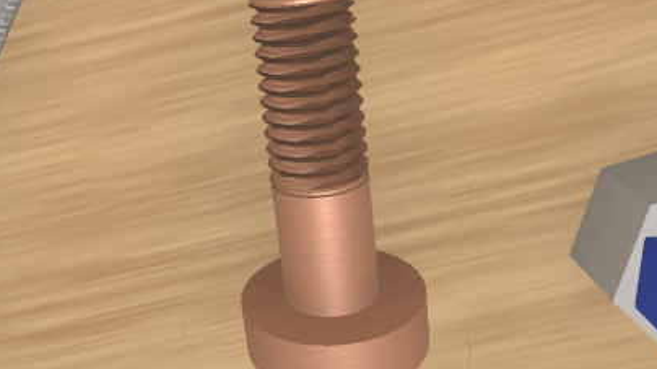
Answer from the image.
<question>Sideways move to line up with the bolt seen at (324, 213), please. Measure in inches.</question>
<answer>0.2 inches right</answer>
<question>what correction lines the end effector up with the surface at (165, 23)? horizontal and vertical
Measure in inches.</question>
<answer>1.0 inches left, then 1.3 inches up</answer>
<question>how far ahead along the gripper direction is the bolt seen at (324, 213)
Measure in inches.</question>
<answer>0.9 inches</answer>
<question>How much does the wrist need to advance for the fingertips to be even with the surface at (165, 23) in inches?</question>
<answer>1.9 inches</answer>
